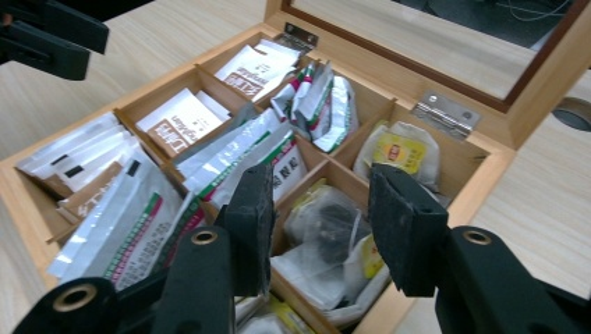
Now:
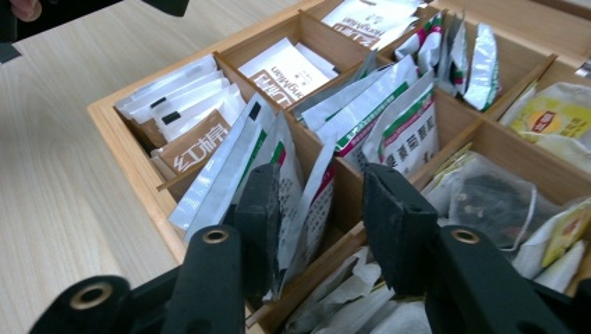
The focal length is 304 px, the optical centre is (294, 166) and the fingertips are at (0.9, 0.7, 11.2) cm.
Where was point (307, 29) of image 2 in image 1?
[205, 80]
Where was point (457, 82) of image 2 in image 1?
[311, 129]
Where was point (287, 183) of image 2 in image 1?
[165, 226]
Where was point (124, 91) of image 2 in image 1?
[26, 151]
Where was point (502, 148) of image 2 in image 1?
[344, 181]
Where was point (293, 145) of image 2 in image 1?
[172, 192]
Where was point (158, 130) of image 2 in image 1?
[62, 183]
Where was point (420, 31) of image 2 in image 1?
[293, 81]
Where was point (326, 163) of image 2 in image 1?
[184, 211]
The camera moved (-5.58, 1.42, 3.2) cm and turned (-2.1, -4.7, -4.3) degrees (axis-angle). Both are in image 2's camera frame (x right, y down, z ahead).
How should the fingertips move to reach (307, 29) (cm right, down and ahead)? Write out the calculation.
Match in image 1: (205, 80)
Lens distortion: small
With the camera's turn undone = (205, 80) rotated by (2.1, 4.7, 4.3) degrees = (238, 64)
Parallax in x = 238 − 307 = -69 px
Pixels from centre = 238 − 294 = -56 px
Depth = (focal length × move right − pixels from centre × move ahead) ÷ parallax = (304 × (-5.58) − (-56) × 3.2) ÷ (-69) = (-1696.32 − (-179.2)) ÷ (-69) = -1517.12 ÷ (-69) = 22.0 cm
Right of the camera = (x − centre x) × depth ÷ focal length = (307 − 294) × 22.0 ÷ 304 = 0.9 cm
Down from the camera = (y − centre y) × depth ÷ focal length = (29 − 166) × 22.0 ÷ 304 = -9.9 cm
From the fingertips = (right, down, depth) − fingertips = (0.9, -9.9, 22.0) − (0.9, 0.7, 11.2) = (0.0, -10.6, 10.8) cm
Between the fingers? no
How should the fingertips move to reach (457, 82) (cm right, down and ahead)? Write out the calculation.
Match in image 1: (311, 129)
Lens distortion: small
With the camera's turn undone = (311, 129) rotated by (2.1, 4.7, 4.3) degrees = (340, 120)
Parallax in x = 340 − 457 = -117 px
Pixels from centre = 340 − 294 = 46 px
Depth = (focal length × move right − pixels from centre × move ahead) ÷ parallax = (304 × (-5.58) − 46 × 3.2) ÷ (-117) = (-1696.32 − 147.2) ÷ (-117) = -1843.52 ÷ (-117) = 15.8 cm
Right of the camera = (x − centre x) × depth ÷ focal length = (457 − 294) × 15.8 ÷ 304 = 8.5 cm
Down from the camera = (y − centre y) × depth ÷ focal length = (82 − 166) × 15.8 ÷ 304 = -4.4 cm
From the fingertips = (right, down, depth) − fingertips = (8.5, -4.4, 15.8) − (0.9, 0.7, 11.2) = (7.6, -5.1, 4.6) cm
Between the fingers? no
